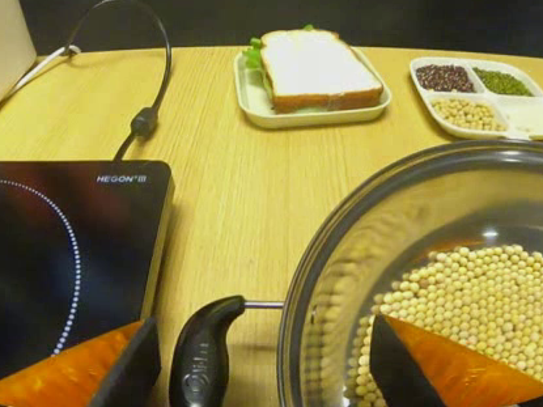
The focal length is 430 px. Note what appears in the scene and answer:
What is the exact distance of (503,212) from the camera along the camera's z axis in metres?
0.238

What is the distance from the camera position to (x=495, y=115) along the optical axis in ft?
1.137

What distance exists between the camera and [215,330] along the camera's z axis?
0.161m

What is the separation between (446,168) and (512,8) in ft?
1.745

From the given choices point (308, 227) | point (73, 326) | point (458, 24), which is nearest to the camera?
point (73, 326)

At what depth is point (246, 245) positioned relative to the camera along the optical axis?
274mm

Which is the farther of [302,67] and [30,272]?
[302,67]

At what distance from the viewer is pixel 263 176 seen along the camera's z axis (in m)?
0.322

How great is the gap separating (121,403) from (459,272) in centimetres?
19.9

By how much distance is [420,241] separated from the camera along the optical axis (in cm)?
23.4

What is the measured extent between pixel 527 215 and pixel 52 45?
65.8 centimetres

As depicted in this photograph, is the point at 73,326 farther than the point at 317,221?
No

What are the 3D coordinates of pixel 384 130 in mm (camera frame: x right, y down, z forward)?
(102, -73, 363)

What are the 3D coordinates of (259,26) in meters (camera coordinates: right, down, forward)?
(-0.017, -0.285, 0.548)

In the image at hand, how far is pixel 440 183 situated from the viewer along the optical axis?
22.2 cm

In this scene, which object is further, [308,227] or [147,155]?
[147,155]

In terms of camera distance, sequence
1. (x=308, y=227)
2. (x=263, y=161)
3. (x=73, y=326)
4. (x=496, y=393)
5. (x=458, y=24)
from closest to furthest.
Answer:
(x=496, y=393) < (x=73, y=326) < (x=308, y=227) < (x=263, y=161) < (x=458, y=24)

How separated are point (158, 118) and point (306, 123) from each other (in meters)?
0.142

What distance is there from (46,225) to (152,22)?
1.427 feet

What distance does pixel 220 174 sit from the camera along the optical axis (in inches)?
12.76

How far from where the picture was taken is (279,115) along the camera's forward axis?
1.166 ft

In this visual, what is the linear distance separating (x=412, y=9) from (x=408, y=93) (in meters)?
0.238

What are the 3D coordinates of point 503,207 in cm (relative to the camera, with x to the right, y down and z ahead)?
(14.6, 0.7, 23.6)
